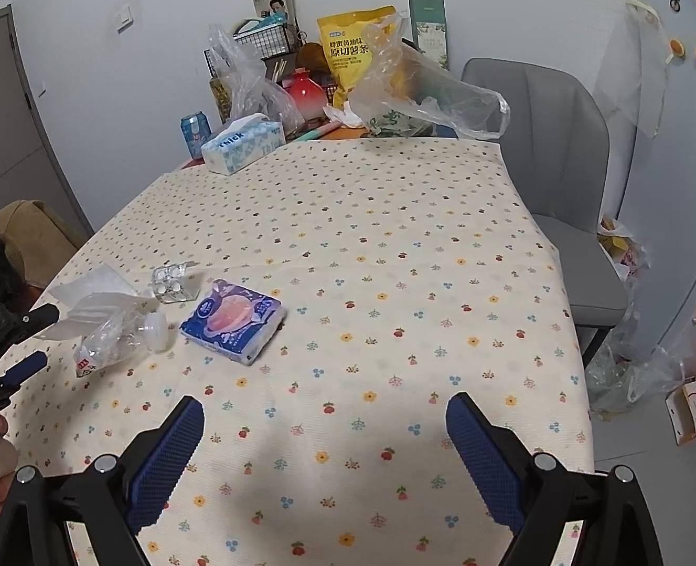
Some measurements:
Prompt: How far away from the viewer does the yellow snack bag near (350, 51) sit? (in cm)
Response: The yellow snack bag near (350, 51) sits about 62.3 centimeters away.

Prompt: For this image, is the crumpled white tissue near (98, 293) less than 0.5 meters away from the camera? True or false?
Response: True.

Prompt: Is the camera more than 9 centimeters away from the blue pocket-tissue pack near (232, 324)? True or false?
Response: True.

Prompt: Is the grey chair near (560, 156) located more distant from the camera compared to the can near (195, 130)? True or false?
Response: True.

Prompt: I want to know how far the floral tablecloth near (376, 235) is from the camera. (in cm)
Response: Approximately 31.5 centimeters.

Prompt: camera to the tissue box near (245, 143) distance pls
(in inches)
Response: Approximately 20.2 inches.

